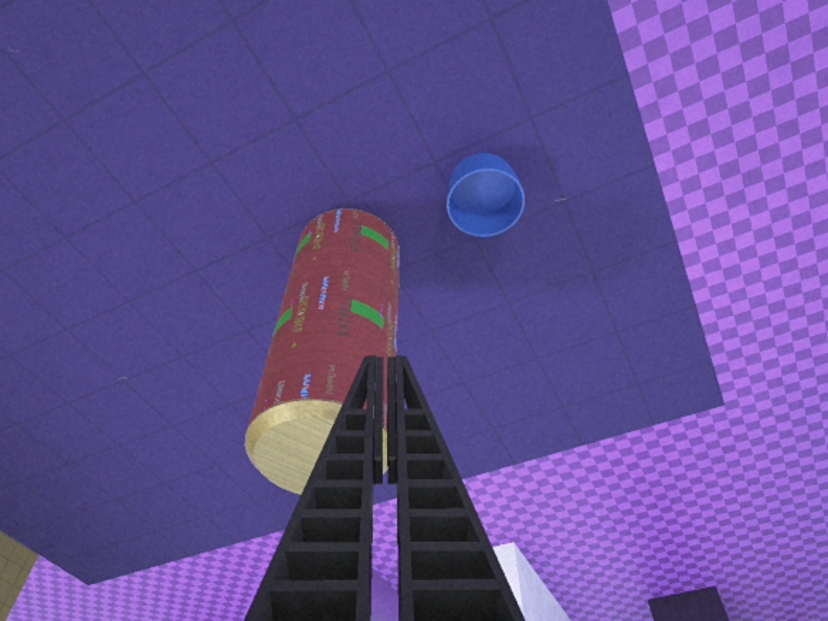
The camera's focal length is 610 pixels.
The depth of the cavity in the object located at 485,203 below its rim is 1.6 centimeters.
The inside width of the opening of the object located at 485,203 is 3.4 centimeters.
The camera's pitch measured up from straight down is 40 deg.
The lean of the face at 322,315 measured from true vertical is 0 deg.
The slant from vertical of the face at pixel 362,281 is 0 deg.
